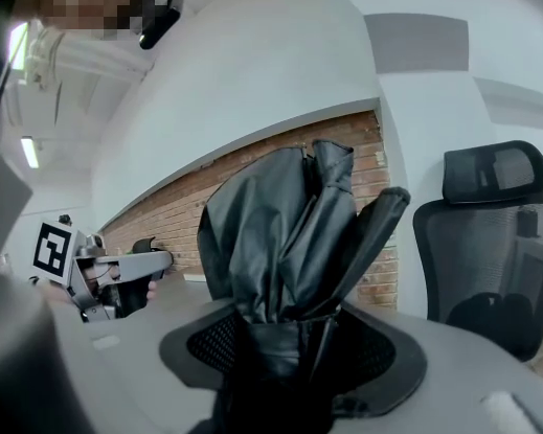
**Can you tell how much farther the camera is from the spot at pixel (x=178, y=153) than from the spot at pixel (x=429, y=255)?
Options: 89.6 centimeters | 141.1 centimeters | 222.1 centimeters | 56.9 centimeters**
56.9 centimeters

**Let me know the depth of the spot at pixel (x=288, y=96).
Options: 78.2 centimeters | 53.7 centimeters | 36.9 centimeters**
53.7 centimeters

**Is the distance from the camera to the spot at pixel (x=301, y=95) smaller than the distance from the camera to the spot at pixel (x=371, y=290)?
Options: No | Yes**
Yes

